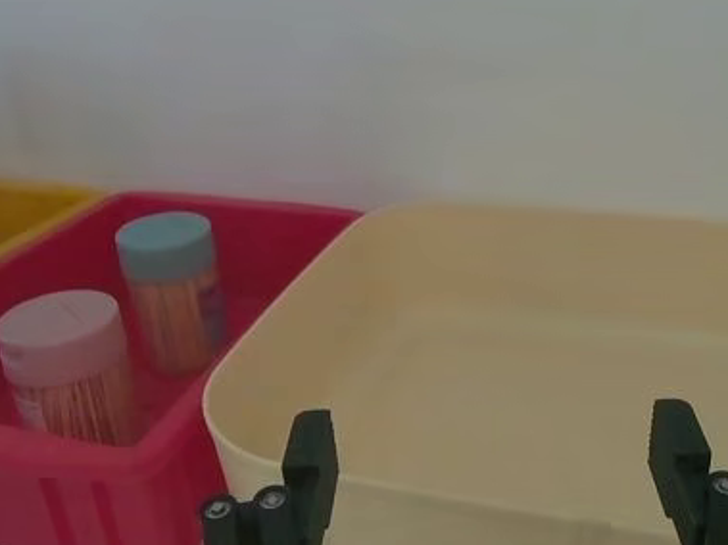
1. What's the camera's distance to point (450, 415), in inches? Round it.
16in
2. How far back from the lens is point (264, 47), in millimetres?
468mm
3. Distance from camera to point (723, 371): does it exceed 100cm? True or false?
False
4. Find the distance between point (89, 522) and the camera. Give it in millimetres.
303mm
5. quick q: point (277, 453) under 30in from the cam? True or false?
True
